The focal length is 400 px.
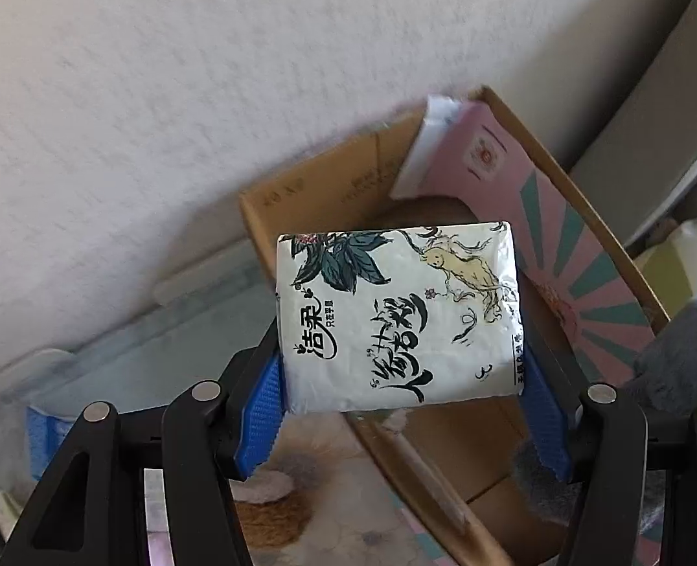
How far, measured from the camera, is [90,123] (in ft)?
0.432

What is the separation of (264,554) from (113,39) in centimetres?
29.3

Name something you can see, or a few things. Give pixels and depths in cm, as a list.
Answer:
- tissue pack (399, 317): 9.6 cm

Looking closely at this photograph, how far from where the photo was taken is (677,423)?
6.1cm

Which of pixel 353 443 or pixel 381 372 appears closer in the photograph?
pixel 381 372

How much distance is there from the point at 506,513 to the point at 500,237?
0.218 metres

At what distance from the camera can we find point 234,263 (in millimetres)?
284

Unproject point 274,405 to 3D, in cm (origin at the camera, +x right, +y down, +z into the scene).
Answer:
(-1.8, 3.0, 9.3)

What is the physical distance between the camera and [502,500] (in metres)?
0.223

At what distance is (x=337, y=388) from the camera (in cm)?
9.6

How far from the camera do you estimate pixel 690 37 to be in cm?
19.3

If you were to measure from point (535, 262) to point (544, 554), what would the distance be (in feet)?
0.691

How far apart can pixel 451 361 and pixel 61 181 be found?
0.176 meters

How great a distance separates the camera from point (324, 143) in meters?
0.231

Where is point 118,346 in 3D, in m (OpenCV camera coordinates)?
(-0.181, 0.055, 0.276)

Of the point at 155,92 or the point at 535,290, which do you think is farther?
the point at 535,290

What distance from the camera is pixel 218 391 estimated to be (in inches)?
3.27
